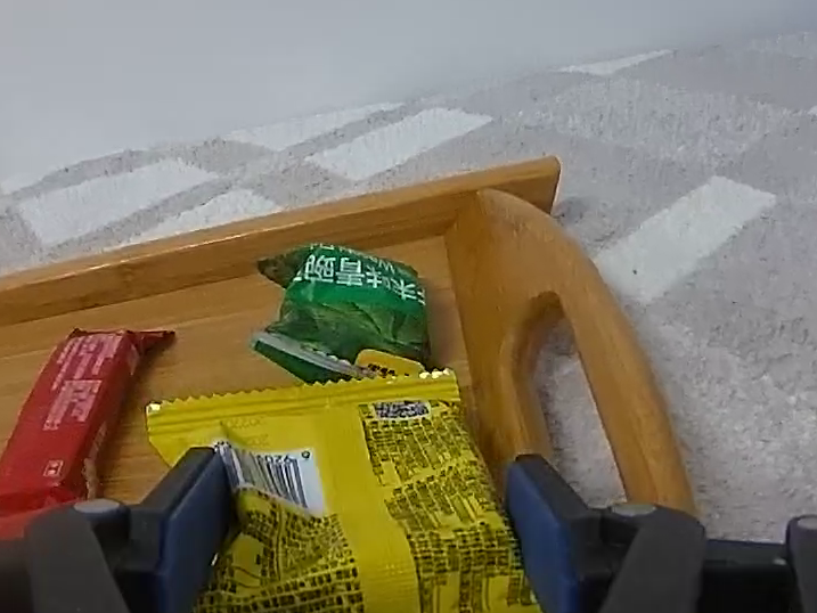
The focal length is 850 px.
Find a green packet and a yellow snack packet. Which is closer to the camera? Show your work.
Green packet: at (349, 305), depth ≈ 22.1 cm
Yellow snack packet: at (365, 506), depth ≈ 13.3 cm
Comparison: 13.3 < 22.1
Answer: yellow snack packet
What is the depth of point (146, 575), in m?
0.093
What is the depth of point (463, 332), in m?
0.245
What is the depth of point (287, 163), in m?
0.428
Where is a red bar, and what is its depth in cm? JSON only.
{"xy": [74, 419], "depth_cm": 22.3}
